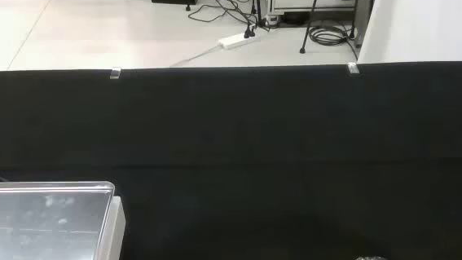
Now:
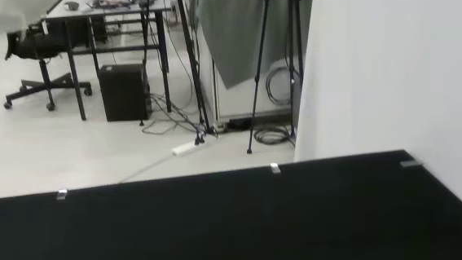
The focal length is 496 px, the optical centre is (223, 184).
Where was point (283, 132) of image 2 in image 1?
[342, 32]
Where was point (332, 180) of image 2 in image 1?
[419, 88]
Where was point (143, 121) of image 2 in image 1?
[189, 6]
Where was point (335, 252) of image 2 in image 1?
[422, 170]
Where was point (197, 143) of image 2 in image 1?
[247, 36]
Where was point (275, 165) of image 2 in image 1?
[353, 65]
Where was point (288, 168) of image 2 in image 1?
[365, 69]
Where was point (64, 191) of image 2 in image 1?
[118, 70]
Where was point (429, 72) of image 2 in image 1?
out of view
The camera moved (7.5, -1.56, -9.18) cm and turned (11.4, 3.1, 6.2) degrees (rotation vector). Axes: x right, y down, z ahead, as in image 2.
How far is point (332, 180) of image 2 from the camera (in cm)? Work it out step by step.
In image 1: (419, 88)
Lens distortion: small
Corrected for the turn = (419, 88) rotated by (-11.4, -3.1, -6.2) degrees = (379, 170)
Disparity in x = 379 - 332 = 47 px
Pixels from centre = 379 - 223 = 156 px
Depth = (focal length * move right - pixels from centre * move ahead) / disparity = (496 * 7.5 - 156 * (-9.18)) / 47 = (3720 - (-1432.08)) / 47 = 5152.08 / 47 = 109.6 cm
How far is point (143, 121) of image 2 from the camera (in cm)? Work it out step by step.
In image 1: (189, 6)
Lens distortion: small
Corrected for the turn = (189, 6) rotated by (-11.4, -3.1, -6.2) degrees = (151, 116)
Disparity in x = 151 - 143 = 8 px, too small to triangulate
Estimated depth ≈ 340.8 cm
